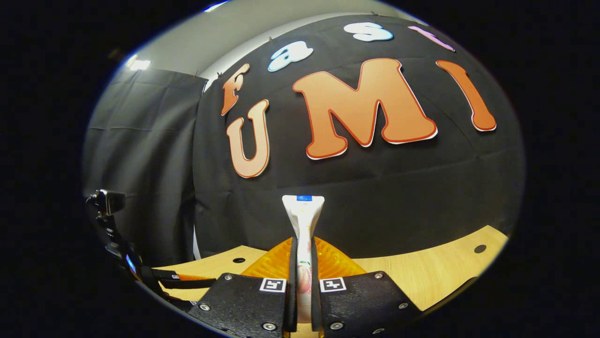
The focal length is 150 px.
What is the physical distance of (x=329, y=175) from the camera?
0.387 m

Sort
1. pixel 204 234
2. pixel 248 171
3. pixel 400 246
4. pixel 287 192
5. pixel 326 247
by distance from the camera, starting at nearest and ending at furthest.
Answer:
pixel 326 247 < pixel 400 246 < pixel 287 192 < pixel 248 171 < pixel 204 234

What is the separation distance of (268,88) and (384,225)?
644 mm

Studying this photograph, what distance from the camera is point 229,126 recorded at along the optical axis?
0.612 meters

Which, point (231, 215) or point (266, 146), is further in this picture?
point (231, 215)

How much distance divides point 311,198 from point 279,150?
32.1 centimetres

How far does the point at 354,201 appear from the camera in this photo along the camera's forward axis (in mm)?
361

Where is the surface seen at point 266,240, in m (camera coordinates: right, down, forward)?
(-0.139, 0.299, 0.529)

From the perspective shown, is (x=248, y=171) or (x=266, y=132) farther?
(x=248, y=171)

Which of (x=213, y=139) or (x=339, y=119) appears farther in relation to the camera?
(x=213, y=139)

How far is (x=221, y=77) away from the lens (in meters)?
0.733

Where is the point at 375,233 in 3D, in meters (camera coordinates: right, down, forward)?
(0.197, 0.180, 0.339)

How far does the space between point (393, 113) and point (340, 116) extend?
13.7cm

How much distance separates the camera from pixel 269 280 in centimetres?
6.3

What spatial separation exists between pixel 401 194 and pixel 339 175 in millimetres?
171

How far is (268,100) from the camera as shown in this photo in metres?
0.476

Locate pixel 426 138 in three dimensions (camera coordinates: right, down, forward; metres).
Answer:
(0.286, -0.093, 0.246)

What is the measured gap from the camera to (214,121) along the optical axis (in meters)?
0.683

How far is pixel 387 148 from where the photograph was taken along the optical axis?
0.304 m

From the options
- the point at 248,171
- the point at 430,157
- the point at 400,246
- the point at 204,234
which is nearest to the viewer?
the point at 430,157

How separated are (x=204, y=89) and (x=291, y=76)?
822mm

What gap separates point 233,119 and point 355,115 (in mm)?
538

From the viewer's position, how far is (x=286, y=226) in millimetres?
476
